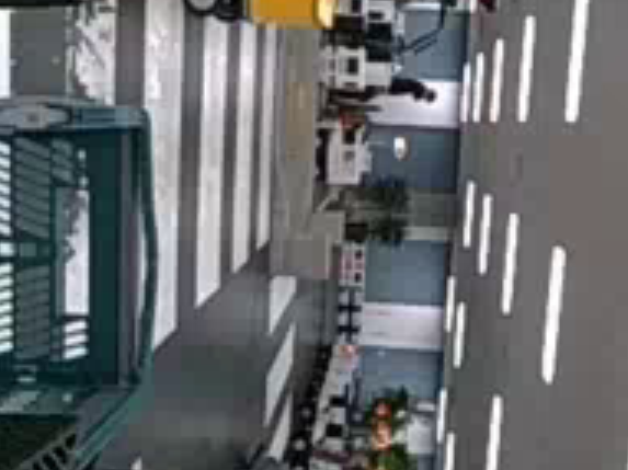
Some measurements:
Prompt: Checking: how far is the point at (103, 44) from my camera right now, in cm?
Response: 261

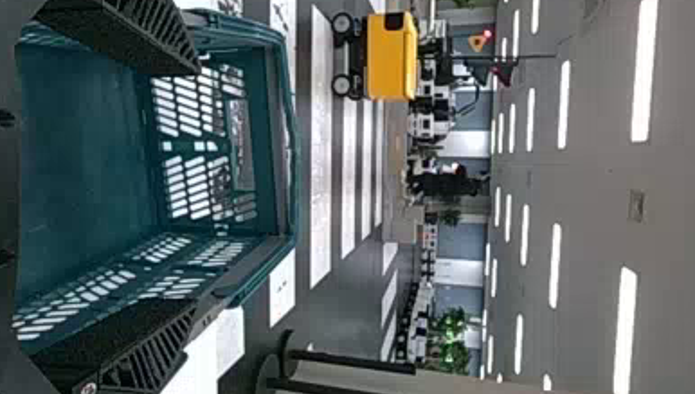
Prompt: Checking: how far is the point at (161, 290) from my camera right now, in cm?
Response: 30

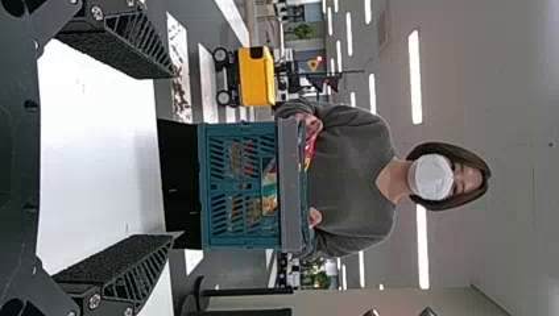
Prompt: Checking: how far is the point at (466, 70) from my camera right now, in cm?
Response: 280

